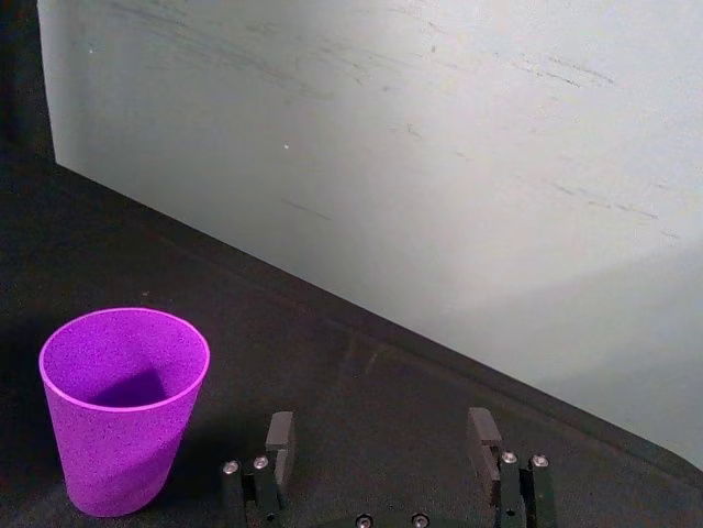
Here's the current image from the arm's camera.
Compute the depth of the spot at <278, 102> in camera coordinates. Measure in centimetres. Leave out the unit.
68.7
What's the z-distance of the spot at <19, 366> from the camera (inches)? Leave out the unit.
10.6
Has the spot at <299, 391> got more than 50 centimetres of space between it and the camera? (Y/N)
N
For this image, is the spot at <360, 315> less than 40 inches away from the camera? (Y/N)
Y
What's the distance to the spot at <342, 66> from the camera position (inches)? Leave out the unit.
25.1
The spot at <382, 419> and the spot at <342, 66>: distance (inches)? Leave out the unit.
20.4
